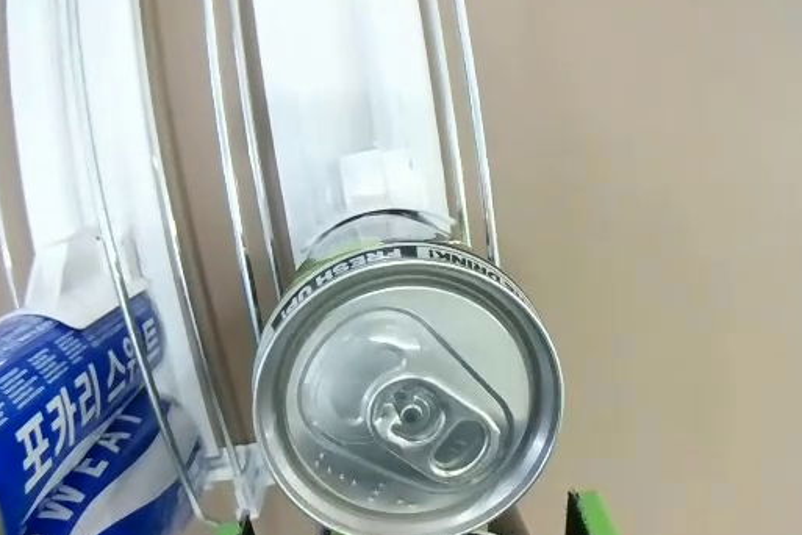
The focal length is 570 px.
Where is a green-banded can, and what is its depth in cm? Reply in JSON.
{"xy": [408, 384], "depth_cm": 11.4}
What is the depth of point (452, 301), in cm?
11.2
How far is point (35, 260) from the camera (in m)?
0.219
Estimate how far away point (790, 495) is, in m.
0.289
